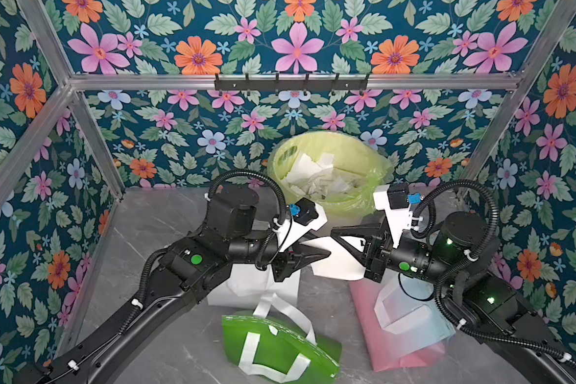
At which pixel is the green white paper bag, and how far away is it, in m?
(276, 342), 0.690 m
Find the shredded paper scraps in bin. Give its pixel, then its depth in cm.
(321, 179), 102.3 cm
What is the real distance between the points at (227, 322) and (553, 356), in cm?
50.1
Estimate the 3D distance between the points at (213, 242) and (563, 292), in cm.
85.7
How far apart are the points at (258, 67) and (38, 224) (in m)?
0.675
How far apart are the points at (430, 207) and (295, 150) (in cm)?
49.0
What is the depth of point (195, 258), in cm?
49.9
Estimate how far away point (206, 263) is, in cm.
49.4
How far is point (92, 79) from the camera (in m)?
0.949
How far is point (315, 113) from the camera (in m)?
1.048
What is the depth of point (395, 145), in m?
1.136
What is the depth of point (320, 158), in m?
1.013
